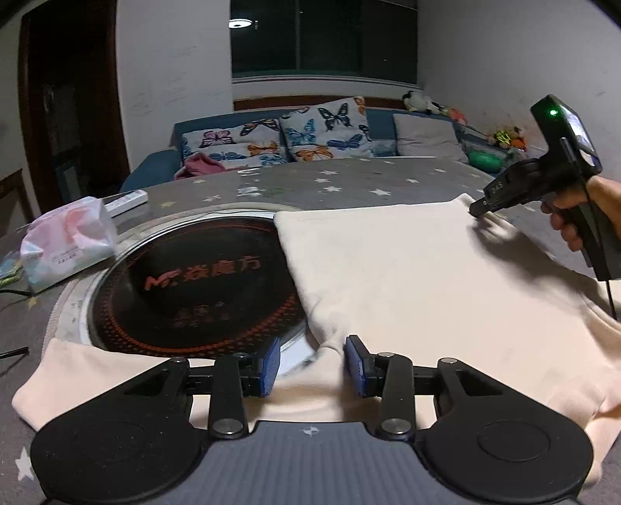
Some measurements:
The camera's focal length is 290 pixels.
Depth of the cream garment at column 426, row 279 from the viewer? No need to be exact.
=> About 22 centimeters.
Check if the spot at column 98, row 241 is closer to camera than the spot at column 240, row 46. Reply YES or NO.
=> YES.
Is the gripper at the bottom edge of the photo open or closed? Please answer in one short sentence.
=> The gripper is open.
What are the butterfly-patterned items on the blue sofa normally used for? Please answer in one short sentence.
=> They are normally used to provide comfort and support when sitting on a sofa.
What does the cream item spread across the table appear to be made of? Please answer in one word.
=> Fabric
